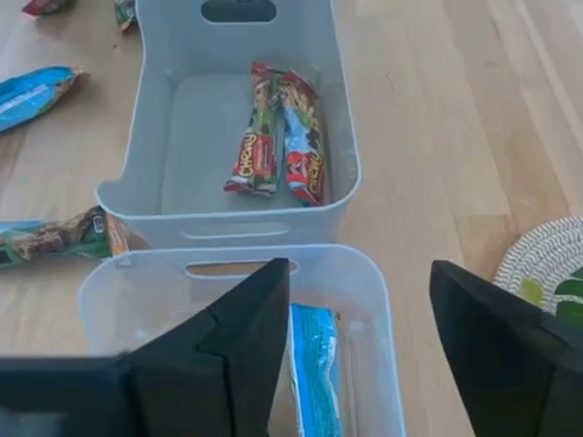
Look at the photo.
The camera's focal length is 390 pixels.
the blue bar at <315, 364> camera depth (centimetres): 21.9
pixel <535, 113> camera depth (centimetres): 33.4
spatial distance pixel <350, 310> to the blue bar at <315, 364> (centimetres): 4.6
